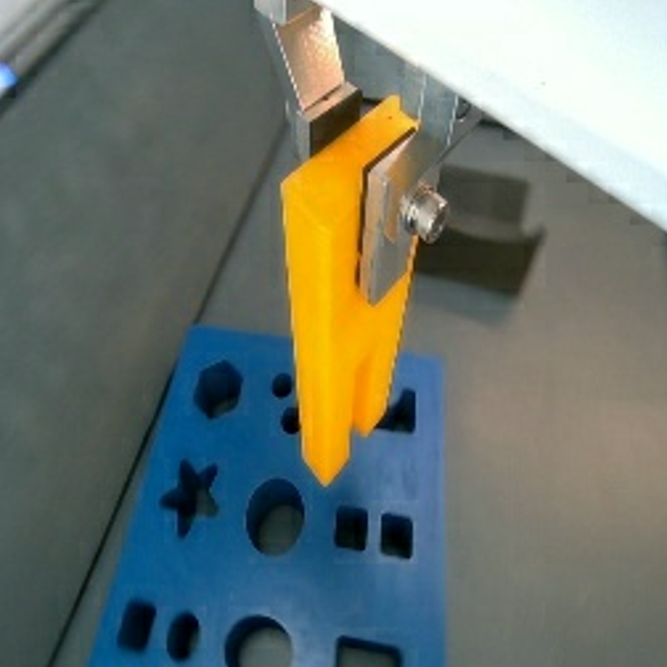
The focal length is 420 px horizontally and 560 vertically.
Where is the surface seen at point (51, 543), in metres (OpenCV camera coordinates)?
(-0.218, 0.122, 0.313)

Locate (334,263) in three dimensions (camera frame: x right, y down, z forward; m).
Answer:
(0.000, -0.016, 0.129)

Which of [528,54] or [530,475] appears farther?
[530,475]

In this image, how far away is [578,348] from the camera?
0.42 meters

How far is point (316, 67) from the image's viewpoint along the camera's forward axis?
0.408 feet

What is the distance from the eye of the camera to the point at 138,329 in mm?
389

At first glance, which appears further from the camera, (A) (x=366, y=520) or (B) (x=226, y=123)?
(B) (x=226, y=123)

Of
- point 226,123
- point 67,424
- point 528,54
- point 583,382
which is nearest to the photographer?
point 528,54

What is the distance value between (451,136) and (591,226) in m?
0.48

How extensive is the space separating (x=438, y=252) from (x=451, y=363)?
0.09 metres

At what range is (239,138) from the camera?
20.29 inches

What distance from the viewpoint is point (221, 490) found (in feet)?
1.02

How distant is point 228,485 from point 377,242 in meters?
0.24

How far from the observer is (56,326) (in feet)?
1.11

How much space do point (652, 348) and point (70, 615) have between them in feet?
1.83

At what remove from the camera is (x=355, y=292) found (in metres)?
0.15

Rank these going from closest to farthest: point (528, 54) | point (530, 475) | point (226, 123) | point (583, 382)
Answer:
point (528, 54) < point (530, 475) < point (583, 382) < point (226, 123)

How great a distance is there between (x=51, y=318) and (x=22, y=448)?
8.0cm

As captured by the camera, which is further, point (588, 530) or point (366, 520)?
point (588, 530)

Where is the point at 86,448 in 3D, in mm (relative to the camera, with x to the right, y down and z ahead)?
(-208, 73, 342)

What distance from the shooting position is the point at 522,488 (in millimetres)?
359

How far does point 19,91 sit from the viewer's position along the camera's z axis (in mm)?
350

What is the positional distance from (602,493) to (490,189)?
10.51 inches
